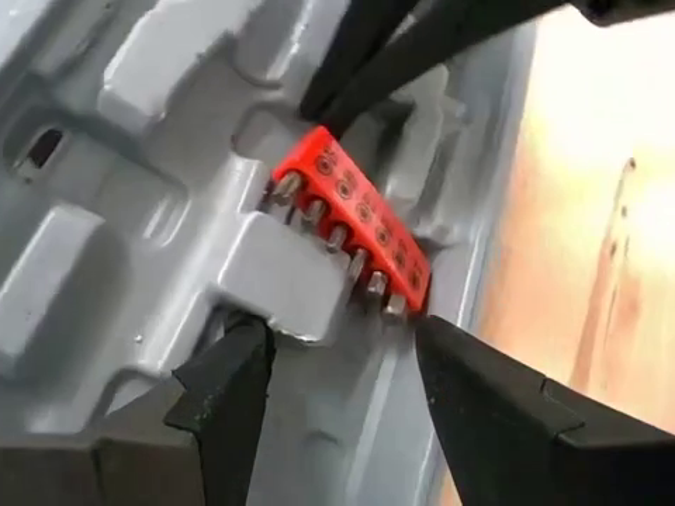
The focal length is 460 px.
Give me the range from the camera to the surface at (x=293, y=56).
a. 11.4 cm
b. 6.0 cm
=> a. 11.4 cm
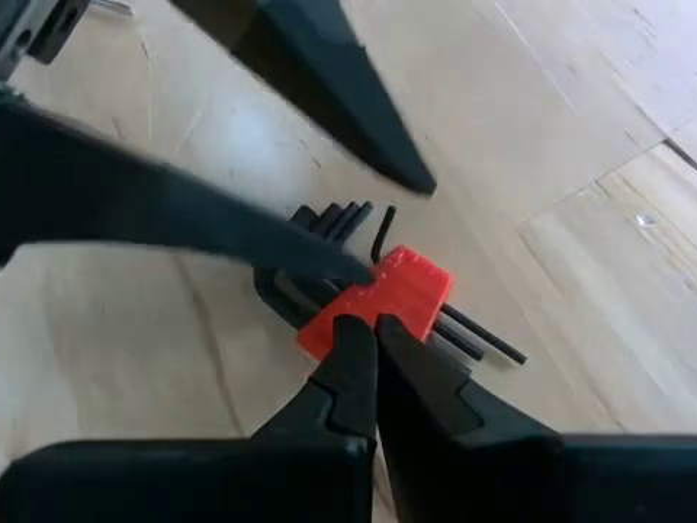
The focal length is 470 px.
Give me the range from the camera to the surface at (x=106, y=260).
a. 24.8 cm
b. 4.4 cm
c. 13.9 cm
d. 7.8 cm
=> c. 13.9 cm
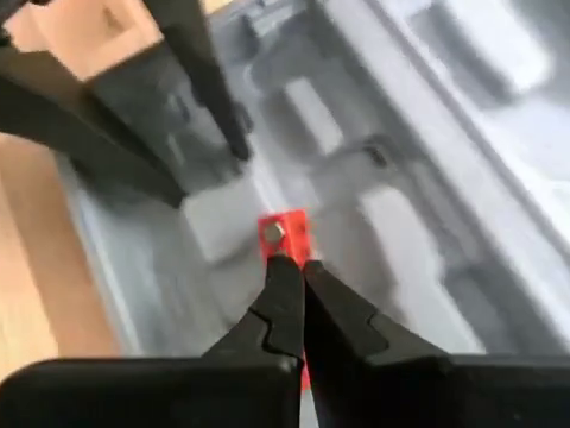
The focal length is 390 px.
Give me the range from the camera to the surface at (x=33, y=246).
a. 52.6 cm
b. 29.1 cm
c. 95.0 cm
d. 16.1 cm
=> d. 16.1 cm
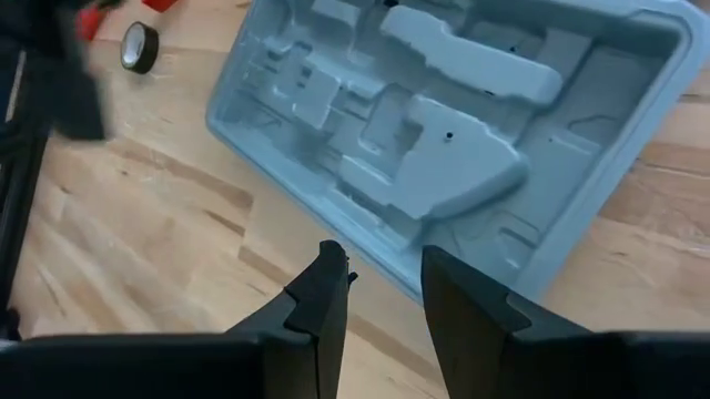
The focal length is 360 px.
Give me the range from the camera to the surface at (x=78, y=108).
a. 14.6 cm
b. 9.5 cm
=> a. 14.6 cm
